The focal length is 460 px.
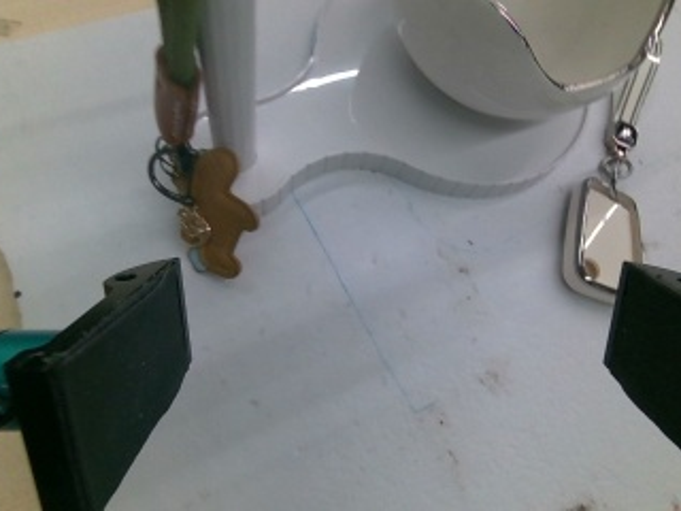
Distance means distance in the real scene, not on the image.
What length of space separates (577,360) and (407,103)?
0.528 feet

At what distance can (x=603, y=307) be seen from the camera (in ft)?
0.794

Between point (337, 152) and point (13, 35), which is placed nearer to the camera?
point (337, 152)

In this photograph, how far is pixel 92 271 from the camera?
8.18 inches

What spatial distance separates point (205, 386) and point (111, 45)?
0.189 meters

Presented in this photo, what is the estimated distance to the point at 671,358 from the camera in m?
0.080

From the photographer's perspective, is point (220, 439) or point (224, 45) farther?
point (220, 439)

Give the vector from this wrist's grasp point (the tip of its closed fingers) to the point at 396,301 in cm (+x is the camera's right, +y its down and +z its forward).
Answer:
(1.5, 1.6, 11.3)

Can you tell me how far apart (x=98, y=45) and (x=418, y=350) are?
9.12 inches

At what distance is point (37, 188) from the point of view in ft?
0.711

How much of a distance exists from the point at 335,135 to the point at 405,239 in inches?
2.54

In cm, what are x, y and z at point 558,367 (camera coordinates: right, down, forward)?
(10.9, 5.6, 22.7)

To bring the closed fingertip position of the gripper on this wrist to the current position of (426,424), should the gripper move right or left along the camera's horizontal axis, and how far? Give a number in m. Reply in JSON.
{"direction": "right", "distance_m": 0.026}

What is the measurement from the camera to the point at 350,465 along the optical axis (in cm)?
19.6

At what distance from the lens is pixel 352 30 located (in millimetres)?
263

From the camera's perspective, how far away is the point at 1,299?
214mm

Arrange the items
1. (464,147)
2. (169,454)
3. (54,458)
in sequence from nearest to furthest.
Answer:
(54,458)
(169,454)
(464,147)

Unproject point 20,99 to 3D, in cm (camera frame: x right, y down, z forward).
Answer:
(-16.0, -7.8, 23.1)

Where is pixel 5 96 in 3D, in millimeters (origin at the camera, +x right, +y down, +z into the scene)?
(-166, -79, 230)

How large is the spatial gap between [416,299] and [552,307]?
7.4 centimetres

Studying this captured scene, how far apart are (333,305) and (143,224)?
0.319 feet

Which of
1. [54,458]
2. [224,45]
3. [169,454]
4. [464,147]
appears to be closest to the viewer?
[54,458]

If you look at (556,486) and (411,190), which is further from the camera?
(411,190)

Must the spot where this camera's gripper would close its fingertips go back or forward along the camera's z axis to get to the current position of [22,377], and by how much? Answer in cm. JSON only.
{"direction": "back", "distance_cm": 5.5}

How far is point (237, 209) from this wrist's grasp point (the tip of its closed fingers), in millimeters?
112

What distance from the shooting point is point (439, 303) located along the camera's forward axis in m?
0.228

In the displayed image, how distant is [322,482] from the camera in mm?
192
